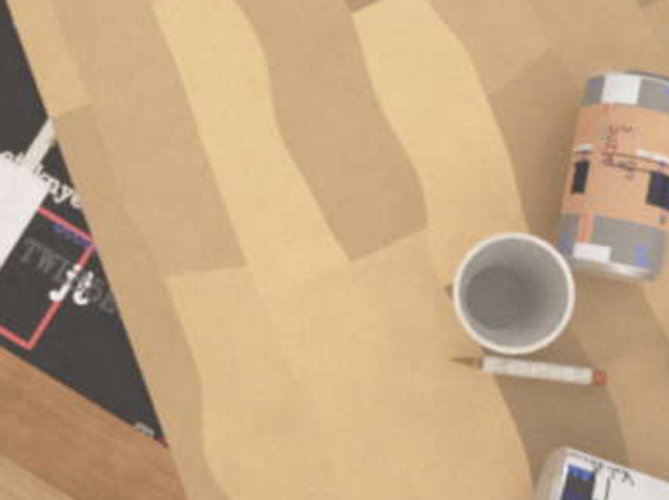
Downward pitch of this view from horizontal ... 85°
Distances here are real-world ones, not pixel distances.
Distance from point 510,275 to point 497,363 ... 6 centimetres
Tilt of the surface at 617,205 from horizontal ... 10°
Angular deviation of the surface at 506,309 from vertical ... 90°
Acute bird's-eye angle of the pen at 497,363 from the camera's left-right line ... 7°
